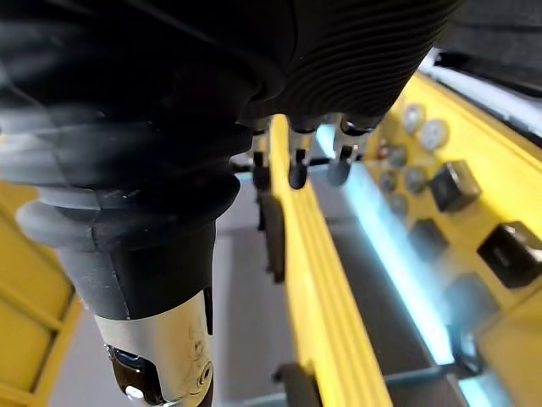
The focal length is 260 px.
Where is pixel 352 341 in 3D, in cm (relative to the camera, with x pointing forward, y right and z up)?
(33.0, 11.4, -16.3)

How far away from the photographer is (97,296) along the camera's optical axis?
77 mm

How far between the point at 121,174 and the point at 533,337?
741 millimetres

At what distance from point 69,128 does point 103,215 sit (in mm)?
20

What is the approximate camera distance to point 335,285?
383mm

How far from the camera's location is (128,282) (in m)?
0.074

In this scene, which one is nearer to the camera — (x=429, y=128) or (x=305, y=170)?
(x=305, y=170)

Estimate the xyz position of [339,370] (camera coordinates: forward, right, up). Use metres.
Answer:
(0.306, 0.090, -0.185)

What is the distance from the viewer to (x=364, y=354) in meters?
0.321

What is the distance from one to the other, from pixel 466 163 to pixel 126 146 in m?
0.765

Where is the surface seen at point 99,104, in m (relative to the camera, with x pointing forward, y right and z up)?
(0.050, -0.032, 0.021)

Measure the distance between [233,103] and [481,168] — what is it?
0.709 meters

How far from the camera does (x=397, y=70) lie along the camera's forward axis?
79 mm

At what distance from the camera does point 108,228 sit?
0.061 m

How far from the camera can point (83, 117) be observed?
0.051 meters

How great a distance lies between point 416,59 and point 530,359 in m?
0.715

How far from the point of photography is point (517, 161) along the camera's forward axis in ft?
1.625

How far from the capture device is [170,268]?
7.7cm

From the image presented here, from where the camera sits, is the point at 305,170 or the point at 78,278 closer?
the point at 78,278

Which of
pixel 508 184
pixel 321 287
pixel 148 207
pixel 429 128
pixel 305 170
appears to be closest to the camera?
pixel 148 207

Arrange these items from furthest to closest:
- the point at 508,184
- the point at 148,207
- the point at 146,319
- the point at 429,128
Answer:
the point at 429,128 → the point at 508,184 → the point at 146,319 → the point at 148,207

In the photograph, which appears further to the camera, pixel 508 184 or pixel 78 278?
pixel 508 184

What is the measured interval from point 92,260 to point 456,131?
79.2 cm
